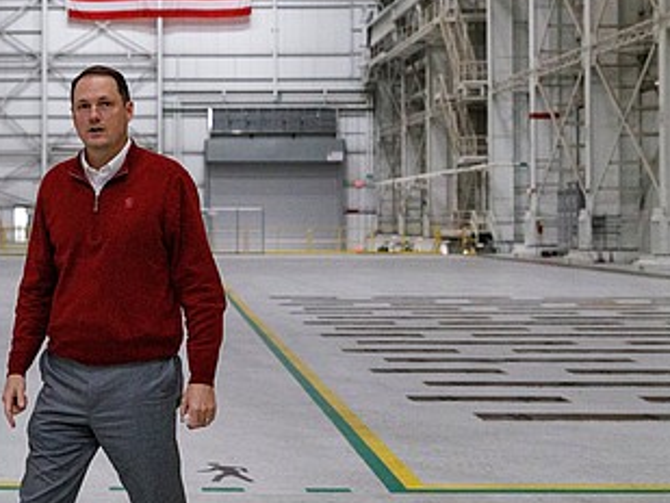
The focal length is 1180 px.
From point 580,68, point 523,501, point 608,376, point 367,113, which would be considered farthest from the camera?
point 367,113

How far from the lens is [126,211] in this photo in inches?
132

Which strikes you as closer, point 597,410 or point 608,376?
point 597,410

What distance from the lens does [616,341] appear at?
13237 mm

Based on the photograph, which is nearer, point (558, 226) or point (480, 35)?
point (558, 226)

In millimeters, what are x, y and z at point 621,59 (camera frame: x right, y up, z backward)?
(6883, 4739, -30331)

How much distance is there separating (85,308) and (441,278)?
71.5ft

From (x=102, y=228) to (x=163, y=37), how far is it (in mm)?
48648

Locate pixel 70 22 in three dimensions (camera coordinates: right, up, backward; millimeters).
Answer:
(-11587, 10096, -50605)

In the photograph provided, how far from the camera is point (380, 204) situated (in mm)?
53719

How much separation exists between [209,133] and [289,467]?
45.4m

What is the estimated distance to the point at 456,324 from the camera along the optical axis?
15.0m

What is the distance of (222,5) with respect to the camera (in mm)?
49201

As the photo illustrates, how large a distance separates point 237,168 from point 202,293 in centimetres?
4825

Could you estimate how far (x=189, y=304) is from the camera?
339 centimetres

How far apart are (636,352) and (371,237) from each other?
3897 centimetres

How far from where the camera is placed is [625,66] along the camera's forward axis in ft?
100

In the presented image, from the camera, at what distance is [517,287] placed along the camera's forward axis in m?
22.2

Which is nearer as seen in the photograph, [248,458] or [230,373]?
[248,458]

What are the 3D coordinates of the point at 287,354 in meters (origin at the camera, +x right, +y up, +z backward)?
(-0.48, -0.99, -11.56)

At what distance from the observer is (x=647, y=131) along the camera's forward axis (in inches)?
1241

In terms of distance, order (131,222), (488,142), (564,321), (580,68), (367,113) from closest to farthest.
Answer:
(131,222) → (564,321) → (580,68) → (488,142) → (367,113)

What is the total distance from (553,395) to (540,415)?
96cm
